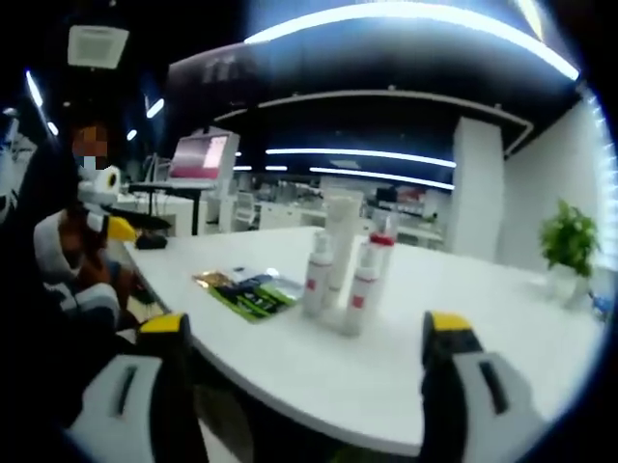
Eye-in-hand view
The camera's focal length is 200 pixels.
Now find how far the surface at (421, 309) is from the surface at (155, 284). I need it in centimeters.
Approx. 48.6 cm
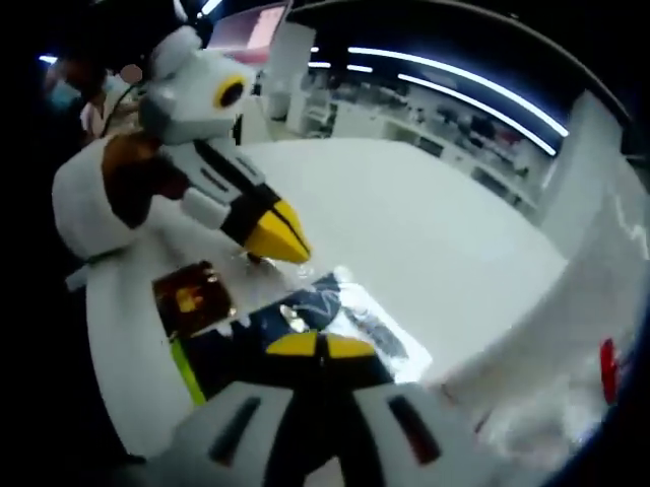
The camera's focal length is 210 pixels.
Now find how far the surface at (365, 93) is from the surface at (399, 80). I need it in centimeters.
Approx. 87.3 cm
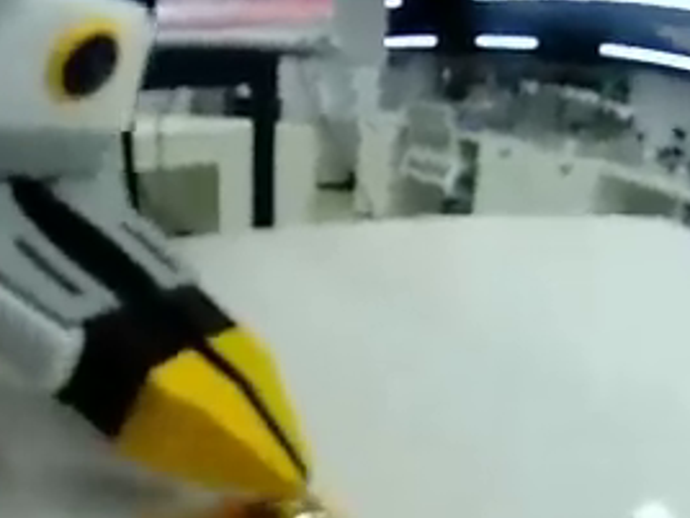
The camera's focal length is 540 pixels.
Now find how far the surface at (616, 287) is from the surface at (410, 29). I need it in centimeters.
Approx. 523.3 cm
